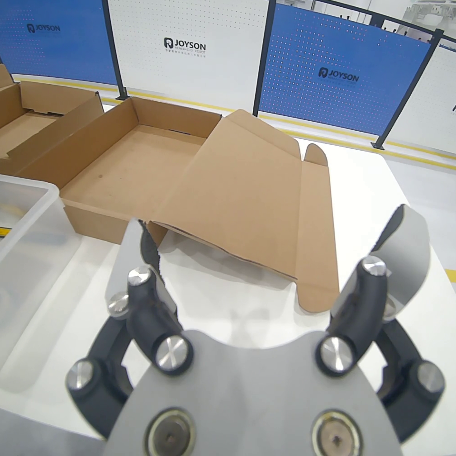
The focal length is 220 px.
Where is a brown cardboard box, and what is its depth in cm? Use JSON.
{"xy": [232, 182], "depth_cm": 35.1}
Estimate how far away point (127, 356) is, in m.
0.213
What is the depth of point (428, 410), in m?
0.053
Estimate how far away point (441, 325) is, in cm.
29.3
